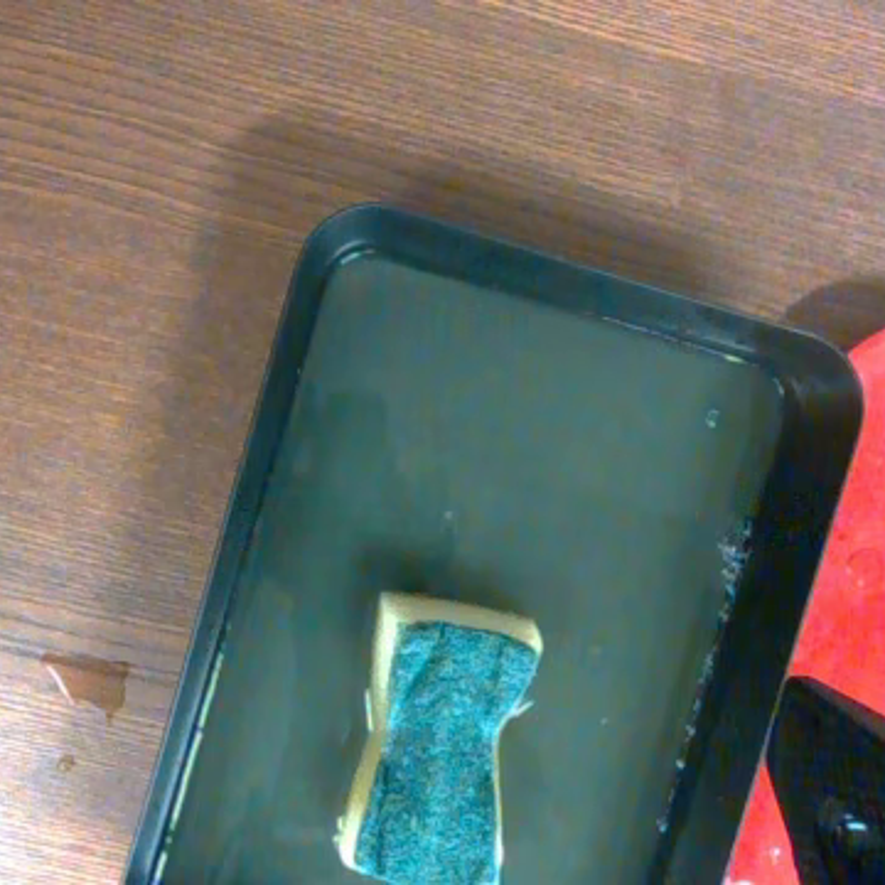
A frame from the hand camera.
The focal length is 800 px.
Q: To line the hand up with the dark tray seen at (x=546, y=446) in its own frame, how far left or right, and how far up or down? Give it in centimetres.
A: right by 5.9 centimeters; down by 5.7 centimeters
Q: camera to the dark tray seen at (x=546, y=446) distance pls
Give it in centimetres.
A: 29.1 centimeters
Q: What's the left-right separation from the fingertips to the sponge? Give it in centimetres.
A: right by 2.4 centimeters
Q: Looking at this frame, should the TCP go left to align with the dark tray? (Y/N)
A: N
